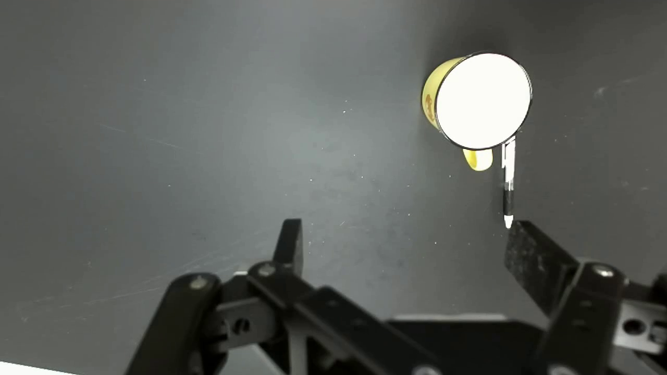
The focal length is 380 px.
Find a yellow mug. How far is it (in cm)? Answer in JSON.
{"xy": [481, 101], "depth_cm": 37.8}
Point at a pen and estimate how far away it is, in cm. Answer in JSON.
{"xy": [509, 183], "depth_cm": 48.9}
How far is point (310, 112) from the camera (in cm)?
46.5
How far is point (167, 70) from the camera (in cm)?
44.8
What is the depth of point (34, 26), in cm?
43.0
